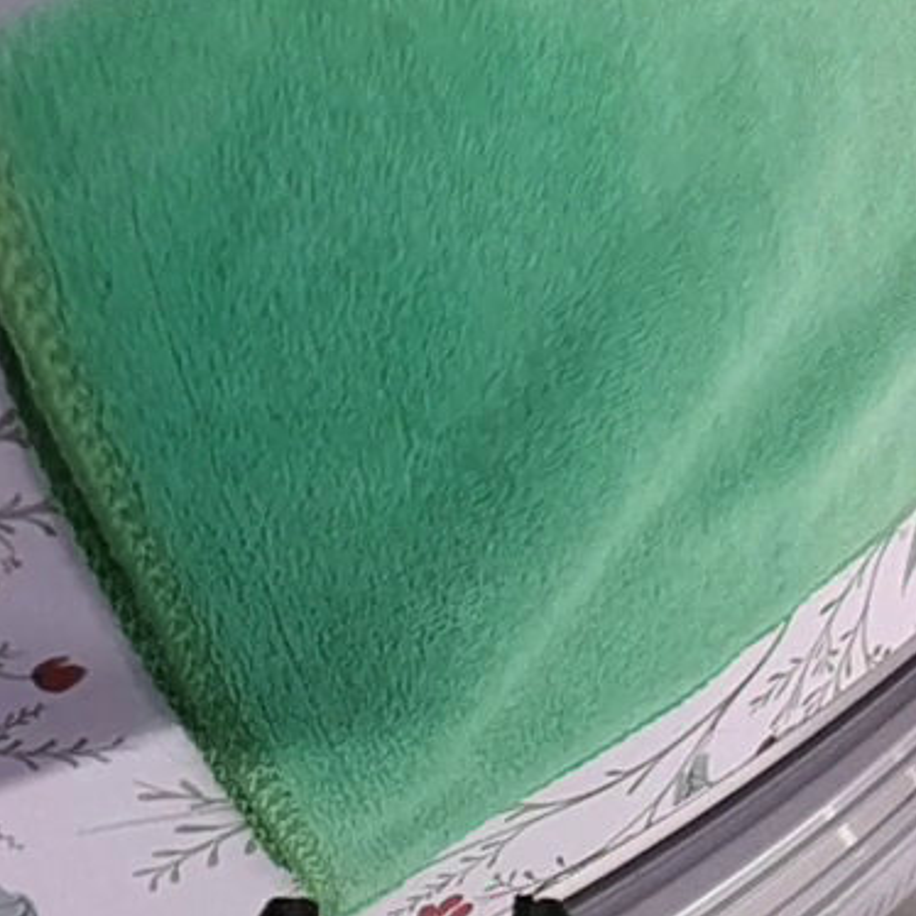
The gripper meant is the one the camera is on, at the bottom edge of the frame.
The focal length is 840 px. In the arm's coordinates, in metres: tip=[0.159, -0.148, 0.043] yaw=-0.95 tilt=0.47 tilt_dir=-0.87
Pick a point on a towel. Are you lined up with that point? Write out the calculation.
Towel: at (495, 285)
Going straight down, the gripper lands at: (287, 717)
Error right in the image ≈ 0.036 m
Error up in the image ≈ 0.063 m
Image right, in the arm's axes = (cos(yaw), sin(yaw)) = (cos(-0.95), sin(-0.95)) = (0.582, -0.813)
Image up, in the arm's axes = (-sin(yaw), cos(yaw)) = (0.813, 0.582)
Move = error right × image right + error up × image up = 0.036 × (0.582, -0.813) + 0.063 × (0.813, 0.582) = (0.072, 0.007) m
Target = tip + move = (0.159, -0.148) + (0.072, 0.007) = (0.231, -0.141) m
Distance to move = √(0.072² + 0.007²) = 0.072 m
Lined up (within 0.02 m)? 0.072 ≥ 0.02, so no
